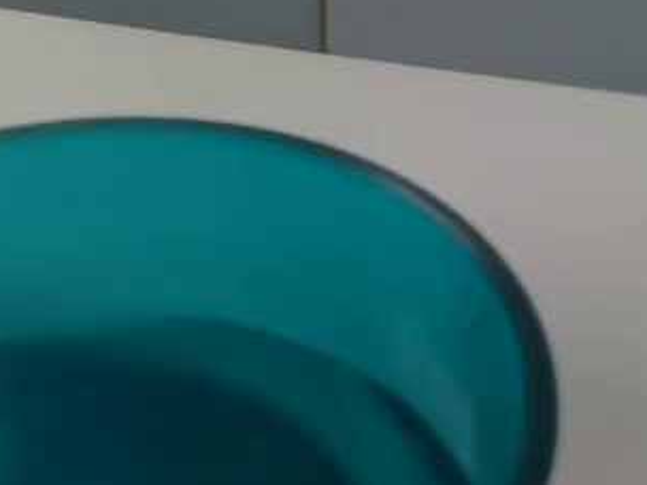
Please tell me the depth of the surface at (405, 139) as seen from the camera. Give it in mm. 287 millimetres.
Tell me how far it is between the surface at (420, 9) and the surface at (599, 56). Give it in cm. 6.2 centimetres.
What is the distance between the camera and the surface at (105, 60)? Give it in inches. 12.5 inches.
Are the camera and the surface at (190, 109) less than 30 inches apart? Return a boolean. True
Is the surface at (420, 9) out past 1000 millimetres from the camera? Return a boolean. False
